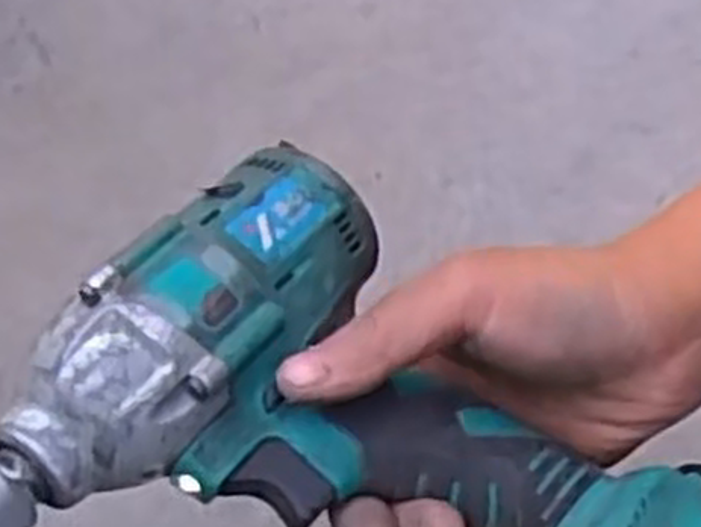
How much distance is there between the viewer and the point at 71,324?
1.072 feet

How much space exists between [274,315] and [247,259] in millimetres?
18

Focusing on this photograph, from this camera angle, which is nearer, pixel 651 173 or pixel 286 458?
pixel 286 458

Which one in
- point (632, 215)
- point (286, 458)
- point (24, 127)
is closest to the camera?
point (286, 458)

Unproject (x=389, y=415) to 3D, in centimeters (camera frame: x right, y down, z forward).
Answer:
(1.3, 4.6, 34.9)

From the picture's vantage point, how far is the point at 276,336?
0.34 m

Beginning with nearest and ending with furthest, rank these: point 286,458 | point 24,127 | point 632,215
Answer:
point 286,458 < point 632,215 < point 24,127

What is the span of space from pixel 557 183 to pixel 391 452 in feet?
1.01

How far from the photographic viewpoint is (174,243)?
34.0cm

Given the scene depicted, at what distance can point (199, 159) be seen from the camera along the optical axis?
0.67m

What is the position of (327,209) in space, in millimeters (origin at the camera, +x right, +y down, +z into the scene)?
(-7, -17, 361)

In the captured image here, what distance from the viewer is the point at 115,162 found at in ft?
2.16

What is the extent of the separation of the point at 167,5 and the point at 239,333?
0.42 metres

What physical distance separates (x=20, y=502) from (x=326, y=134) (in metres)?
0.38

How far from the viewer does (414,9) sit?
2.252 feet

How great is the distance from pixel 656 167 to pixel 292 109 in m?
0.22

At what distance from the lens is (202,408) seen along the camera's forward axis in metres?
0.33

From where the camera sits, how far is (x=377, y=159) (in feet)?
2.11

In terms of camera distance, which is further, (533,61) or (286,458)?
(533,61)

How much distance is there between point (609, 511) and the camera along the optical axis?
342 millimetres

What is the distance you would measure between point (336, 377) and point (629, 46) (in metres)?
0.37

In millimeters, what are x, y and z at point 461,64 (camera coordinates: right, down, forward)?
(64, -116, 652)

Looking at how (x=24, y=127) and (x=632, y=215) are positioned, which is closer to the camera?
(x=632, y=215)
